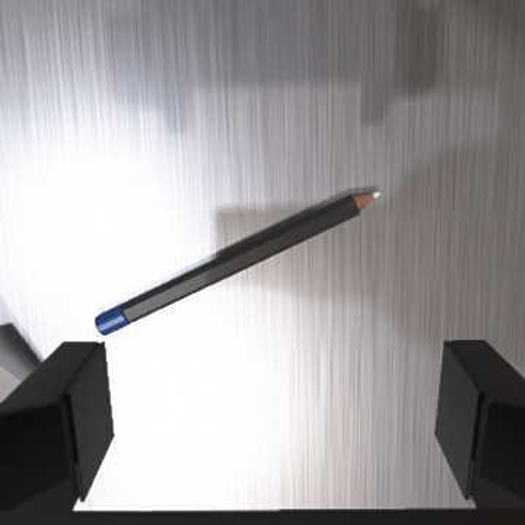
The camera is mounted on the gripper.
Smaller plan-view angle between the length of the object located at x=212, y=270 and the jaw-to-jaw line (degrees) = 25
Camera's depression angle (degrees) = 79
